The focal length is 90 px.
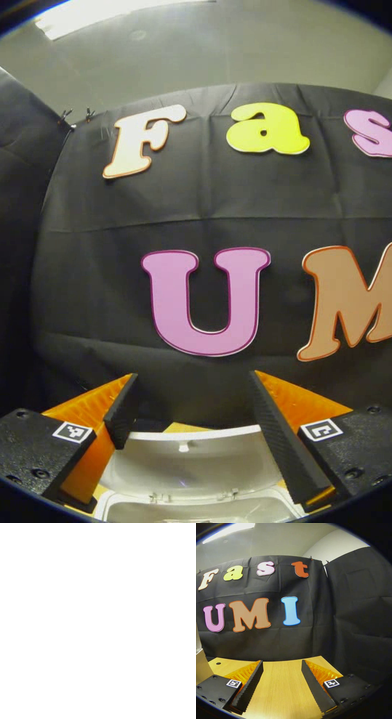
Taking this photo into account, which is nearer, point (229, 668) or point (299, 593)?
point (229, 668)

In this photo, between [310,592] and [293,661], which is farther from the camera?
[310,592]

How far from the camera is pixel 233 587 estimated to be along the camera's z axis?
0.700 meters

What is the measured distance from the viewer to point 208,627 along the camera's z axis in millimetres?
596

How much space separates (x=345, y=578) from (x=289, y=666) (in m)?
1.038

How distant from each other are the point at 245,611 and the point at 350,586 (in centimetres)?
100.9

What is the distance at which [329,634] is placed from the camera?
0.885 metres

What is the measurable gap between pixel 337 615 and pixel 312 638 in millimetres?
375

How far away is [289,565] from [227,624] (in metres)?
0.933

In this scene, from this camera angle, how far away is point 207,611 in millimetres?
600

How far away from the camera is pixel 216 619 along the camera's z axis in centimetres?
63.5

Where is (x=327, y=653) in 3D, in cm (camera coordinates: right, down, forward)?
(38.7, 38.3, 88.8)

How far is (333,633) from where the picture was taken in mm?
896

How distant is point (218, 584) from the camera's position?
647 mm

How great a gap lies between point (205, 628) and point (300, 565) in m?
1.305

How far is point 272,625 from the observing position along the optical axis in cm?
77.4

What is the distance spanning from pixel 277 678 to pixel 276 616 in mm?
571

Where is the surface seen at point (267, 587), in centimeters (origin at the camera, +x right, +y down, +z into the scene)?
(-23.0, -36.2, 76.1)

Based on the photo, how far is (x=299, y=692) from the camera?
11.54 inches

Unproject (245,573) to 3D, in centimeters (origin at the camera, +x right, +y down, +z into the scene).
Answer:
(-48.7, -60.7, 73.9)

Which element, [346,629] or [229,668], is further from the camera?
[346,629]
